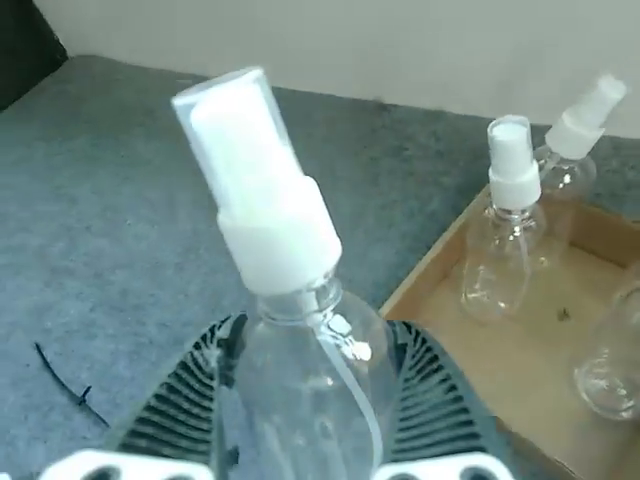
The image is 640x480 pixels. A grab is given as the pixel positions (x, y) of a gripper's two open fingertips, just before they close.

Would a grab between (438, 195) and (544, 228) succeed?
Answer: No

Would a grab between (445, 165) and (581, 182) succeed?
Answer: Yes

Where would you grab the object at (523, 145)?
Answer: [[446, 148], [583, 216]]

